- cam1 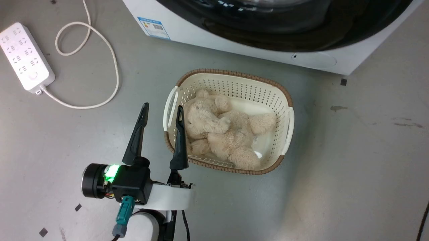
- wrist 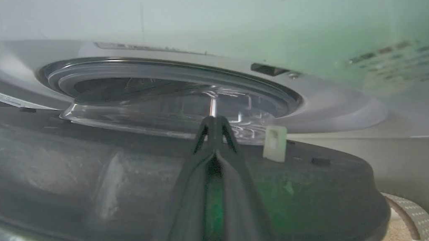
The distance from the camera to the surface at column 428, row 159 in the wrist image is 39.8 centimetres.
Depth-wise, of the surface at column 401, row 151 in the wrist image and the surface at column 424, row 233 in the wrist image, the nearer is the surface at column 424, row 233 in the wrist image.
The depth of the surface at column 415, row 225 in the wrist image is 29.8 centimetres.
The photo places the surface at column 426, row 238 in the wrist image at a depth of 31.0 centimetres.
